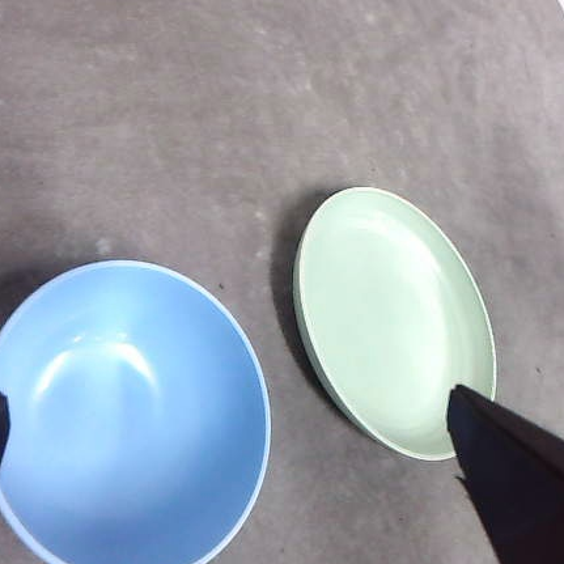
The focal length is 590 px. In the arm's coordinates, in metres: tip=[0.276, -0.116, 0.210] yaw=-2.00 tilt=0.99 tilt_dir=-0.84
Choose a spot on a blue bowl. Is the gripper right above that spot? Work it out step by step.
Blue bowl: pixel (130, 376)
Going straight down, the gripper lands at: (27, 505)
Offset right in the image ≈ 0.047 m
Offset up in the image ≈ 0.069 m
Image right, in the arm's axes = (cos(yaw), sin(yaw)) = (cos(-2.00), sin(-2.00)) = (-0.416, -0.909)
Image up, in the arm's axes = (-sin(yaw), cos(yaw)) = (0.909, -0.416)
Move = offset right × image right + offset up × image up = 0.047 × (-0.416, -0.909) + 0.069 × (0.909, -0.416) = (0.043, -0.071) m
Goal = tip + move = (0.276, -0.116) + (0.043, -0.071) = (0.319, -0.187) m
Length of the move = √(0.043² + (-0.071)²) = 0.083 m
Lined up (within 0.02 m)? 0.083 ≥ 0.02, so no
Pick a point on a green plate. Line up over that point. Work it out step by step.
Green plate: pixel (387, 301)
Going straight down, the gripper lands at: (27, 505)
Offset right in the image ≈ 0.251 m
Offset up in the image ≈ 0.165 m
Image right, in the arm's axes = (cos(yaw), sin(yaw)) = (cos(-2.00), sin(-2.00)) = (-0.416, -0.909)
Image up, in the arm's axes = (-sin(yaw), cos(yaw)) = (0.909, -0.416)
Move = offset right × image right + offset up × image up = 0.251 × (-0.416, -0.909) + 0.165 × (0.909, -0.416) = (0.046, -0.297) m
Goal = tip + move = (0.276, -0.116) + (0.046, -0.297) = (0.322, -0.413) m
Length of the move = √(0.046² + (-0.297)²) = 0.301 m
Lined up before the move (within 0.02 m)? 0.301 ≥ 0.02, so no
